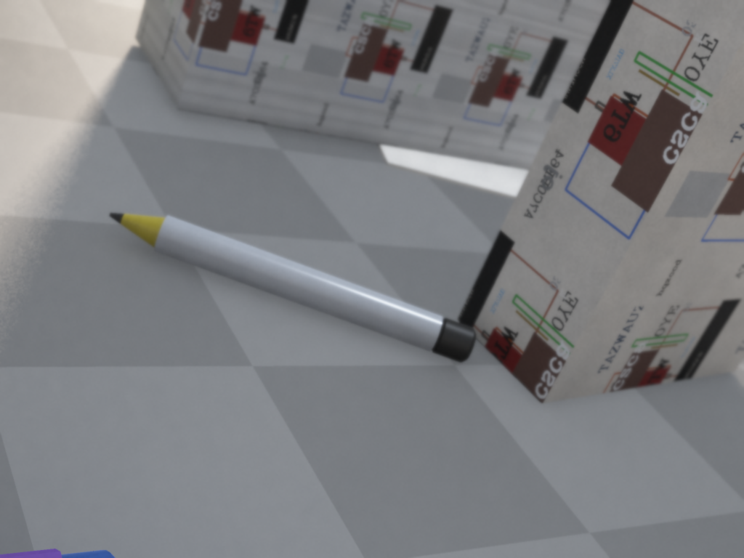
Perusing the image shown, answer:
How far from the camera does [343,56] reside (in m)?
0.339

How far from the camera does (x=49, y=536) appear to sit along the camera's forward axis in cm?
16.1

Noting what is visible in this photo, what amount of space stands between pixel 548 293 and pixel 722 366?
0.277ft

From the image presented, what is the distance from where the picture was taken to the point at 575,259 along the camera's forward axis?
24.2 centimetres

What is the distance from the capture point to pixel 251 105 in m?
0.335

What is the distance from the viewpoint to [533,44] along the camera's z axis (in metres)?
0.368

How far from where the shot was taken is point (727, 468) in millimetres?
259

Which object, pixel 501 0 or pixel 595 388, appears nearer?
pixel 595 388

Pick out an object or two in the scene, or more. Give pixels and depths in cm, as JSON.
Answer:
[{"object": "pen", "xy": [302, 285], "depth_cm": 24.5}]

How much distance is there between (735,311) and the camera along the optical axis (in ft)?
0.933

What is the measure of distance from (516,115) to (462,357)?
160mm

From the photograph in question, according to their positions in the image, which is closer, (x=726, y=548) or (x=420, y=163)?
(x=726, y=548)

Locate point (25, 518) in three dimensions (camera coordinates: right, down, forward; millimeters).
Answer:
(-56, 38, 162)

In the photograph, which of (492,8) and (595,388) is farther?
(492,8)

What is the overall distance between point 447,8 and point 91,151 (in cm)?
13.4

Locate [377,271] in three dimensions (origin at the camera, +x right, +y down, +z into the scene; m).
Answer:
(0.002, -0.002, 0.282)

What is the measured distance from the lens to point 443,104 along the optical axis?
367 millimetres

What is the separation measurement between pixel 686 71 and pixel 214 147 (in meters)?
0.151
